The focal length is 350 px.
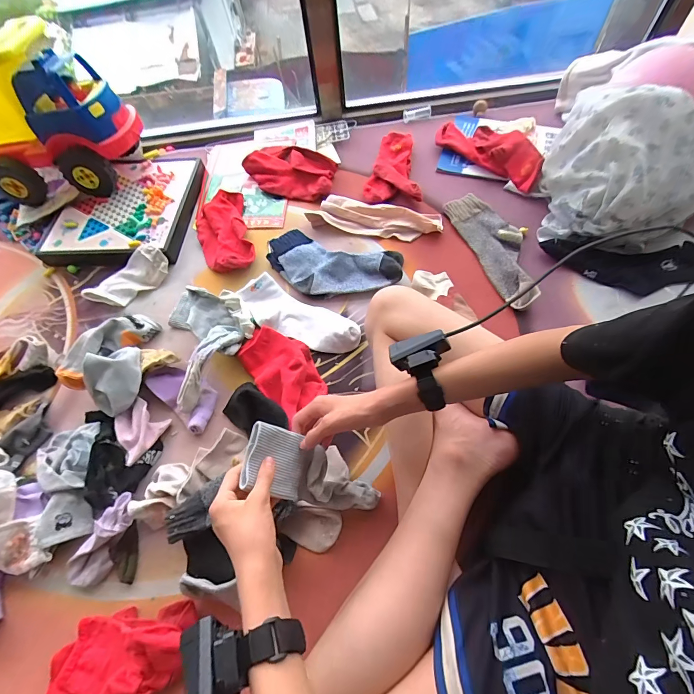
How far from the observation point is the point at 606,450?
381 mm

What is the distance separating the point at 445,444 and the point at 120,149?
35.89 inches

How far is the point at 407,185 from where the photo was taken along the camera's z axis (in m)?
0.737

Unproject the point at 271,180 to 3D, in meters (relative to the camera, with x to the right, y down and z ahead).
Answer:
(-0.167, -0.371, 0.789)

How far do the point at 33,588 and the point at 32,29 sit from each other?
94.8cm

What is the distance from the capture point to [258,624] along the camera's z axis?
27.8cm

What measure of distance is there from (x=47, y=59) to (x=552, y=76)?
110.9cm

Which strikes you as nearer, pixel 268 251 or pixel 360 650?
pixel 360 650

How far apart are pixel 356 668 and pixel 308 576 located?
0.459ft

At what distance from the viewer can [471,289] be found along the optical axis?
64.9cm

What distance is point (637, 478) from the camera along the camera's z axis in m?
0.349

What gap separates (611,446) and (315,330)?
0.443 metres

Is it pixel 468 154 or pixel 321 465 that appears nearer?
pixel 321 465

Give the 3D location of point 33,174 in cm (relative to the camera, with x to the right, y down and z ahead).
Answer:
(-68.0, -37.5, 76.9)

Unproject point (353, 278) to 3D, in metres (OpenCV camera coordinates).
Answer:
(0.013, -0.131, 0.672)

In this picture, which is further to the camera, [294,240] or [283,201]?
[283,201]

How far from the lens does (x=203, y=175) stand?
0.831 meters

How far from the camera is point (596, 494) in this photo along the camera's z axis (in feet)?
1.186

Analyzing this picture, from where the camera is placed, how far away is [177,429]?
583mm

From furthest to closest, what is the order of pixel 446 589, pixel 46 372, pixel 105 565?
1. pixel 46 372
2. pixel 105 565
3. pixel 446 589

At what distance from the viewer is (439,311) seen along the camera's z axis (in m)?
0.536

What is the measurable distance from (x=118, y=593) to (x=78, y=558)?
2.84 inches

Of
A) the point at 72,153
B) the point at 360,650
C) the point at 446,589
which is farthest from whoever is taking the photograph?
the point at 72,153
